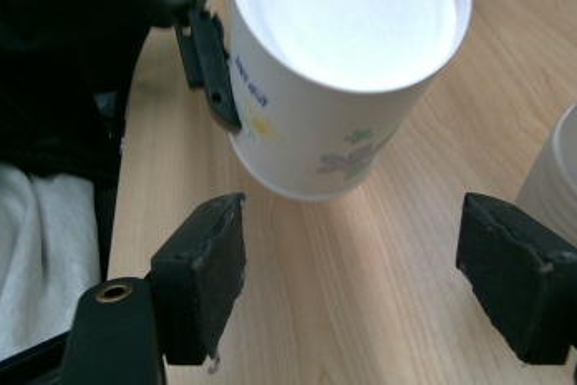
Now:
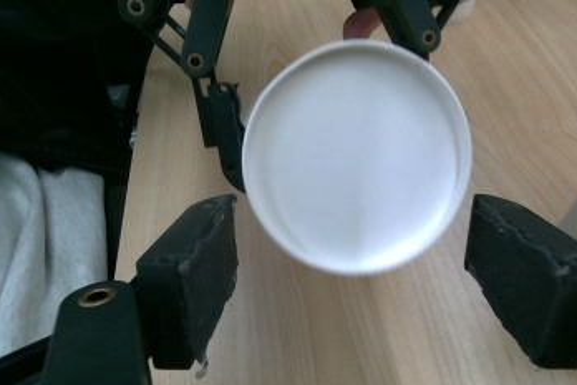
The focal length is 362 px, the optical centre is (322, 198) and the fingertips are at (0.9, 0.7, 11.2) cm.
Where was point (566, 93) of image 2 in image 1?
[523, 92]
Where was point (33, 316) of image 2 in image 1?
[32, 312]
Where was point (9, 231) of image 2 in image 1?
[8, 234]
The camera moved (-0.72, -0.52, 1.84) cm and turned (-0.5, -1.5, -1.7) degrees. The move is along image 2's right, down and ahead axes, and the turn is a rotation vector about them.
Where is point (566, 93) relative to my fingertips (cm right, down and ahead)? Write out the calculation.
In image 1: (523, 92)
Lens distortion: small
Corrected for the turn = (523, 92) rotated by (0.5, 1.5, 1.7) degrees = (539, 93)
Shift in x = 539 - 566 = -27 px
Pixels from centre = 539 - 322 = 217 px
Depth = (focal length × move right - pixels from centre × move ahead) / shift = (362 × (-0.72) - 217 × 1.84) / (-27) = (-260.64 - 399.28) / (-27) = -659.92 / (-27) = 24.4 cm
Right of the camera ≈ 16.6 cm
Down from the camera ≈ -7.2 cm
From the fingertips = (right, down, depth) - fingertips = (16.6, -7.2, 24.4) - (0.9, 0.7, 11.2) = (15.7, -7.9, 13.2) cm
Is that point where the fingertips would close? no
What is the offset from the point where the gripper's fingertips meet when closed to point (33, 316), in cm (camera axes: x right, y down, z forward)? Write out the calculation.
In image 1: (32, 312)
Lens distortion: small
Corrected for the turn = (32, 312) rotated by (0.5, 1.5, 1.7) degrees = (45, 298)
Shift in y = 298 - 316 = -18 px
Pixels from centre = 298 - 198 = 100 px
Depth = (focal length × move down - pixels from centre × move ahead) / shift = (362 × (-0.52) - 100 × 1.84) / (-18) = (-188.24 - 184) / (-18) = -372.24 / (-18) = 20.7 cm
Right of the camera ≈ -16.7 cm
Down from the camera ≈ 6.8 cm
From the fingertips = (right, down, depth) - fingertips = (-16.7, 6.8, 20.7) - (0.9, 0.7, 11.2) = (-17.6, 6.1, 9.5) cm
Is that point where the fingertips would close? no
